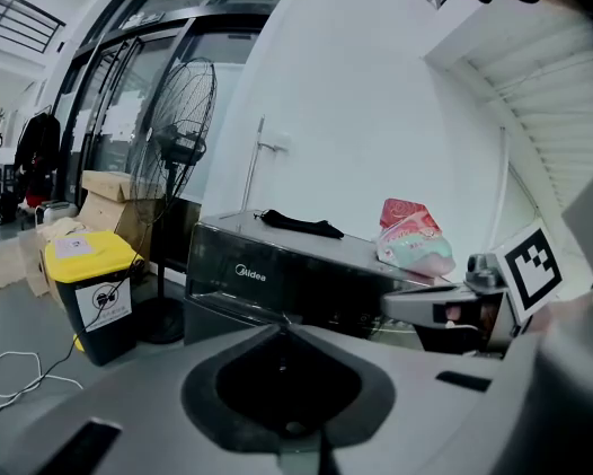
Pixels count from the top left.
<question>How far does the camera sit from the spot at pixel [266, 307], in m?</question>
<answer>about 0.24 m</answer>
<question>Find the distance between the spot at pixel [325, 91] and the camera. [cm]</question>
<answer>about 83 cm</answer>
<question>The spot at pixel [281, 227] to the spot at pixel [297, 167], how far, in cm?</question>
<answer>about 61 cm</answer>
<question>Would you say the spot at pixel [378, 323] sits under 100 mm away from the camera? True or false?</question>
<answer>false</answer>
